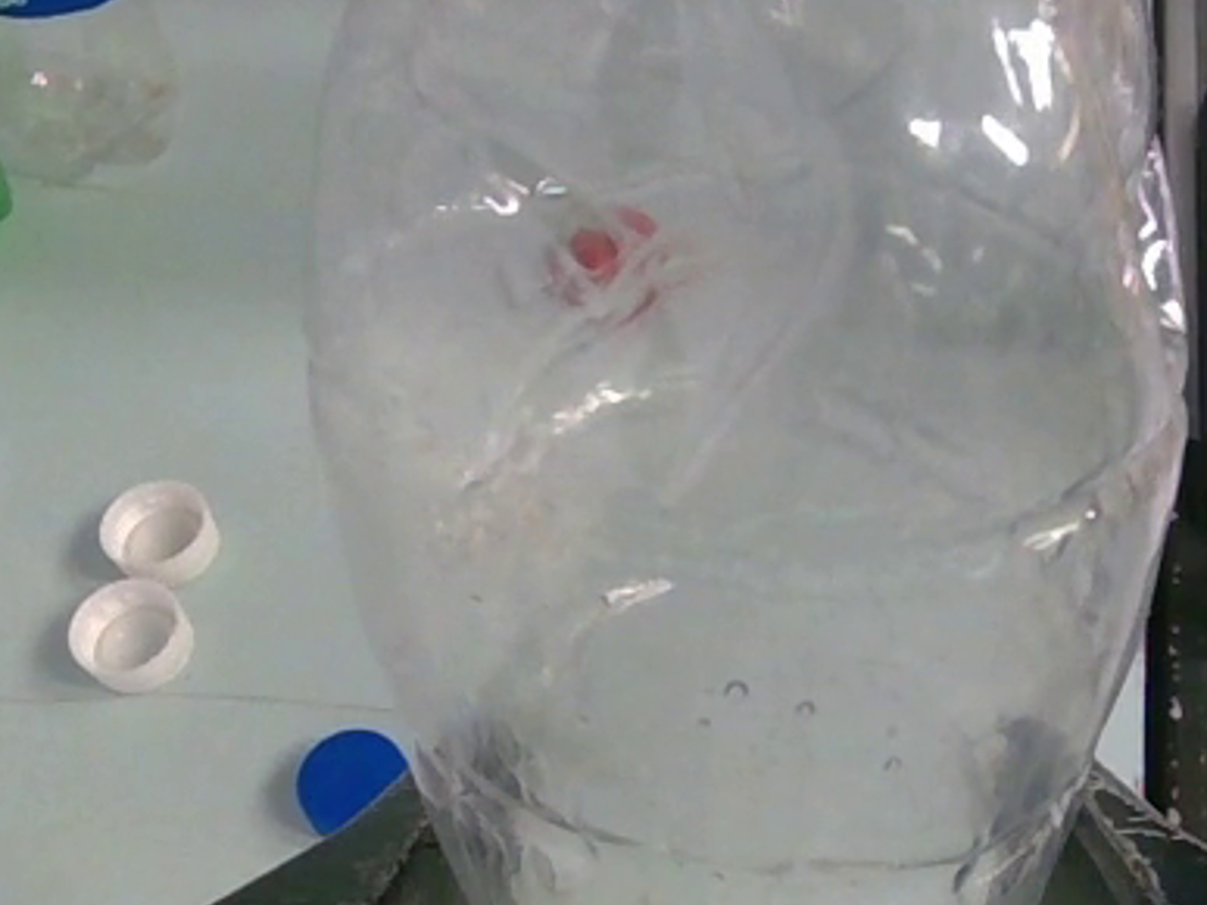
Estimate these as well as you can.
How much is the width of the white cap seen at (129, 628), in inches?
About 1.3 in.

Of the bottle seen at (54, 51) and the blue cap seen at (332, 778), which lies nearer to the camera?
The blue cap.

